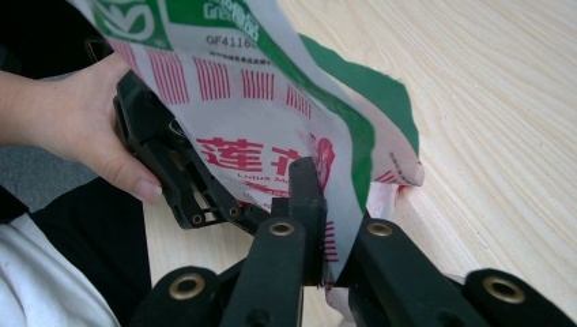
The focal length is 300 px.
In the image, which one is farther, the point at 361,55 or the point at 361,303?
the point at 361,55

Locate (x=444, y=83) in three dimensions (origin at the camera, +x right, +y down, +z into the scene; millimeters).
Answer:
(145, -74, 271)

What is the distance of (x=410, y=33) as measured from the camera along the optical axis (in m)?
0.312

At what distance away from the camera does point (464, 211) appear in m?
0.208

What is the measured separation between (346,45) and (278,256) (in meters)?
0.294

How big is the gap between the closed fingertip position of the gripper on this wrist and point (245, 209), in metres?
0.071

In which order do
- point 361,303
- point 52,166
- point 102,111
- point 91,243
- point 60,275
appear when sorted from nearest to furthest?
point 361,303, point 102,111, point 60,275, point 91,243, point 52,166

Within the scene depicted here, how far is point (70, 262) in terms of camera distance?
0.271 meters

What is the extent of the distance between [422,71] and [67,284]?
1.234 feet

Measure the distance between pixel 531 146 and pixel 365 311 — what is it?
0.240 metres

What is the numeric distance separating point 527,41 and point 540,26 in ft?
0.098

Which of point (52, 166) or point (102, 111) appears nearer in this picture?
point (102, 111)

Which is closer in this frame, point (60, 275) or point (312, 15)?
point (60, 275)

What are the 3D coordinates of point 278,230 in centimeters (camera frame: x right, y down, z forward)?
(-0.2, 1.7, 7.5)

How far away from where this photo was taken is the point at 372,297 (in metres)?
0.069

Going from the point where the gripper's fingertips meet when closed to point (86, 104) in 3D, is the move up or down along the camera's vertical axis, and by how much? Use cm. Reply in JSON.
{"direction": "up", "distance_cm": 4.5}

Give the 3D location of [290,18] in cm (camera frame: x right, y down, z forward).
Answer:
(0.4, -17.1, 34.5)

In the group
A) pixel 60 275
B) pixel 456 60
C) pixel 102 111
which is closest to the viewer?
pixel 102 111

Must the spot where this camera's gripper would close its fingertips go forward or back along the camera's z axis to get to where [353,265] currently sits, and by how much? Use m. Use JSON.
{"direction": "back", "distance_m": 0.036}

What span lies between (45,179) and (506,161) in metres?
1.358

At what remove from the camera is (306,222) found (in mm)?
82

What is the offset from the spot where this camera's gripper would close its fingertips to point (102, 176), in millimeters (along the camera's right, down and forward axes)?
(-118, -1, 62)

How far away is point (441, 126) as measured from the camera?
9.75 inches

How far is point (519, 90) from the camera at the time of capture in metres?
0.260

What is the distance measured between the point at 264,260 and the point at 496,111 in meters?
0.271

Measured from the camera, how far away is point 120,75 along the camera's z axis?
181mm

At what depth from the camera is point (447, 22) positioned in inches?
12.44
